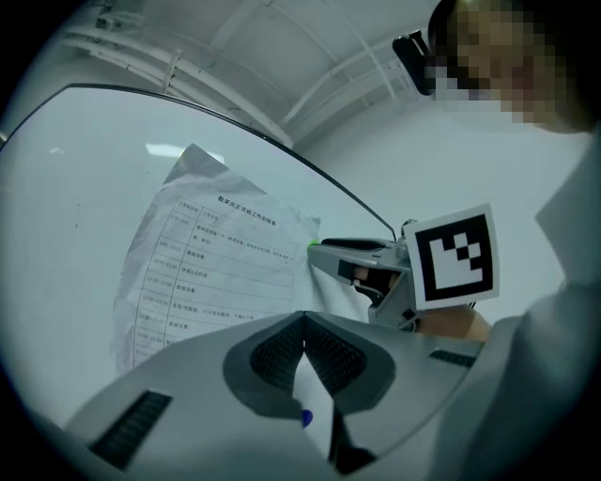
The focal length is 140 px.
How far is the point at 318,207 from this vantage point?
0.266 metres

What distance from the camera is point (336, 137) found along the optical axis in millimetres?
1486

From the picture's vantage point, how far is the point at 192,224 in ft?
0.389

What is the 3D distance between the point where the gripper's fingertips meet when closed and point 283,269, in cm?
7.2

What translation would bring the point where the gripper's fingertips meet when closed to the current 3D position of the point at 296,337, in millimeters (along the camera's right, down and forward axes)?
(-12, 16, -20)

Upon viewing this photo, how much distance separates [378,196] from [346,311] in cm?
93.7

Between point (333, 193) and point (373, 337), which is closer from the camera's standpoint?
point (373, 337)

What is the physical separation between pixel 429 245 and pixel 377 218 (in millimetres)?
428

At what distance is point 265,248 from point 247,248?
2.2 centimetres

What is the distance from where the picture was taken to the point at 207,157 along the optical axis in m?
0.127

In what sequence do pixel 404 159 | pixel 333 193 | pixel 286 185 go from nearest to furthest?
1. pixel 286 185
2. pixel 333 193
3. pixel 404 159

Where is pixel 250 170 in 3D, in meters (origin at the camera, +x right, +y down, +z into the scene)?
(-0.078, -0.108, 0.196)

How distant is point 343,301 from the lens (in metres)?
0.219

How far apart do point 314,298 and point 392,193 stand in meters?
0.979

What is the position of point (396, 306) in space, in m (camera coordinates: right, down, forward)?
(0.083, 0.057, 0.103)

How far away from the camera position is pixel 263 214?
0.177m

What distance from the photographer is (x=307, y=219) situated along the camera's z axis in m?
0.230

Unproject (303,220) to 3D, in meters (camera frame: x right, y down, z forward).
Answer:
(0.004, -0.033, 0.224)

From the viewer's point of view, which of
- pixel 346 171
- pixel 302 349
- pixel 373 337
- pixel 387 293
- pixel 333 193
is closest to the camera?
pixel 373 337

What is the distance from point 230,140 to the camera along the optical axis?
195mm

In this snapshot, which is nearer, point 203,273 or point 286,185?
point 203,273

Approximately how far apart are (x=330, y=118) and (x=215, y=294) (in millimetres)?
2213

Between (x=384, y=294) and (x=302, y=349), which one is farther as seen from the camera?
(x=384, y=294)

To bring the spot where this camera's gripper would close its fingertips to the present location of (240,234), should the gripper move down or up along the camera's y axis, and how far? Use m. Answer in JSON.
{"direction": "up", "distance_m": 0.061}

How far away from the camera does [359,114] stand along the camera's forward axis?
137.4cm

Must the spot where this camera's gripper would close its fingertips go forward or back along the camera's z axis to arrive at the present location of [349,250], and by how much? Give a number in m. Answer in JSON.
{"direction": "forward", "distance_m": 0.040}

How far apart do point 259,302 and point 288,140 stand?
154.1 centimetres
